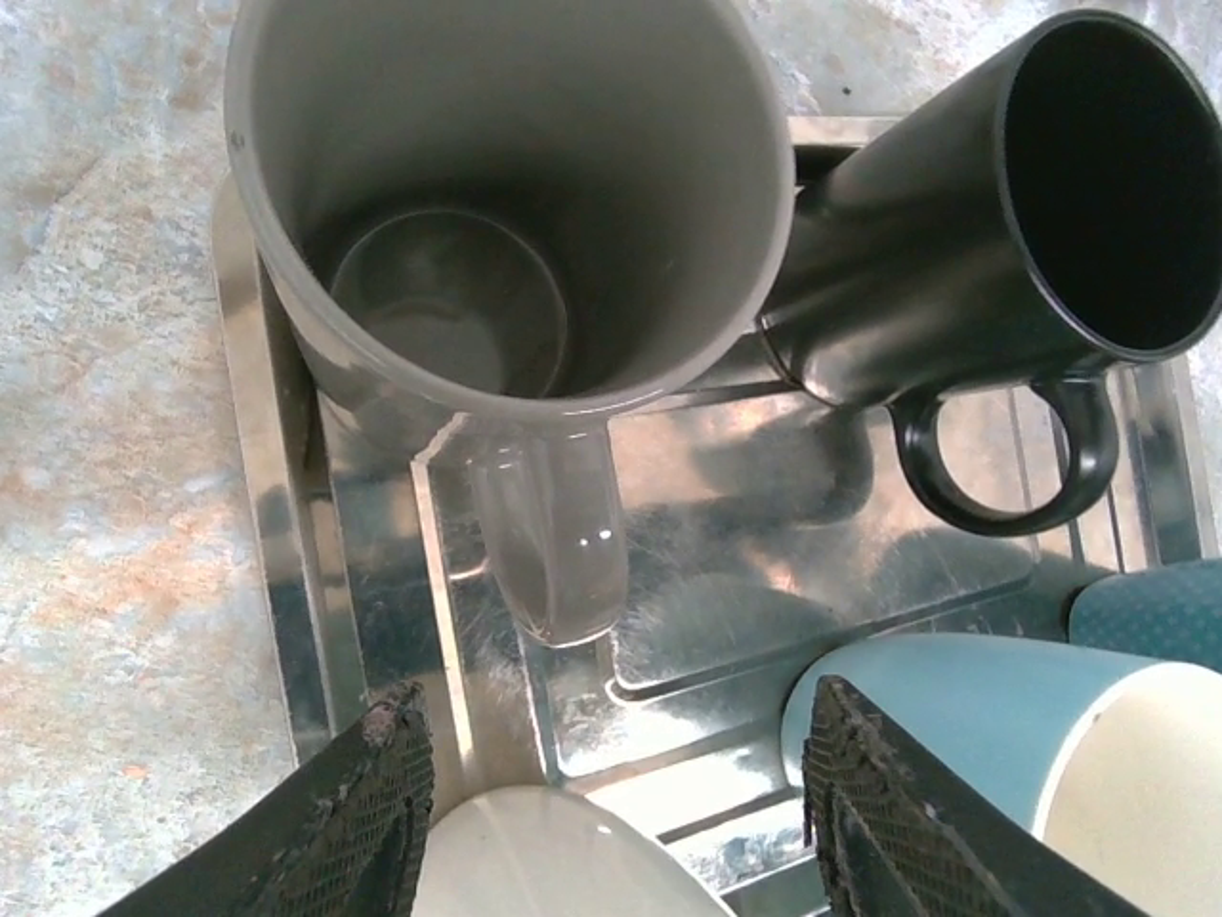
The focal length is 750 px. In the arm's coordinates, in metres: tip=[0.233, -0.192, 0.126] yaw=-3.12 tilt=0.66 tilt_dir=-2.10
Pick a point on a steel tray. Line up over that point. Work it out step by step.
Steel tray: at (270, 574)
Spot straight below the gripper: (454, 608)
Offset right in the picture ≈ -0.047 m
Offset up in the picture ≈ 0.011 m
Picture right, in the arm's axes = (cos(yaw), sin(yaw)) = (cos(-3.12), sin(-3.12)) = (-1.000, -0.022)
Picture up, in the arm's axes = (-sin(yaw), cos(yaw)) = (0.022, -1.000)
Move = offset right * picture right + offset up * picture up = -0.047 * (-1.000, -0.022) + 0.011 * (0.022, -1.000) = (0.047, -0.010) m
New position = tip + move = (0.233, -0.192) + (0.047, -0.010) = (0.280, -0.202) m
Length of the move = sqrt(0.047^2 + (-0.010)^2) = 0.048 m
Lined up to begin with (within 0.02 m)? 0.048 >= 0.02, so no
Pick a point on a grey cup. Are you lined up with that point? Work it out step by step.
Grey cup: at (508, 211)
Spot straight below the gripper: (454, 608)
Offset right in the picture ≈ 0.011 m
Offset up in the picture ≈ 0.109 m
Picture right, in the arm's axes = (cos(yaw), sin(yaw)) = (cos(-3.12), sin(-3.12)) = (-1.000, -0.022)
Picture up, in the arm's axes = (-sin(yaw), cos(yaw)) = (0.022, -1.000)
Move = offset right * picture right + offset up * picture up = 0.011 * (-1.000, -0.022) + 0.109 * (0.022, -1.000) = (-0.009, -0.109) m
New position = tip + move = (0.233, -0.192) + (-0.009, -0.109) = (0.224, -0.301) m
Length of the move = sqrt((-0.009)^2 + (-0.109)^2) = 0.109 m
Lined up (within 0.02 m)? 0.109 >= 0.02, so no
